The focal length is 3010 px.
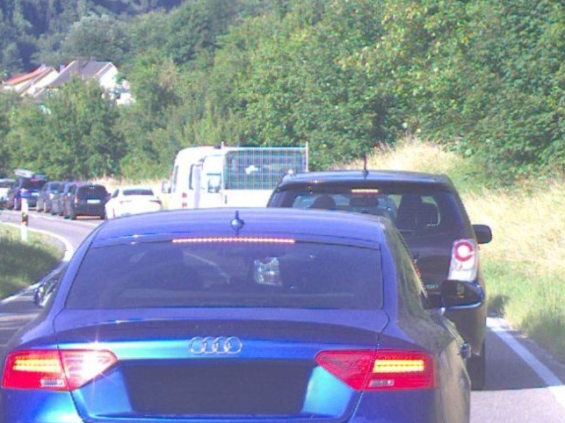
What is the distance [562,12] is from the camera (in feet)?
227

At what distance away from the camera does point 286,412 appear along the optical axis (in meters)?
10.7

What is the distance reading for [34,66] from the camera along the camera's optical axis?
52.0m

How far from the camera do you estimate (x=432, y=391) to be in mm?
10644

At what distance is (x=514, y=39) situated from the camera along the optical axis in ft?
231

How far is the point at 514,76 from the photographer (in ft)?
235

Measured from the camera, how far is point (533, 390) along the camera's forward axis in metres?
22.1

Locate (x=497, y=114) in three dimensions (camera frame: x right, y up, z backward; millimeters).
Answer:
(5622, 2513, -78568)

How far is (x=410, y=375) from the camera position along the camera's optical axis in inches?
418

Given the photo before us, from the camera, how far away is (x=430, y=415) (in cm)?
1057
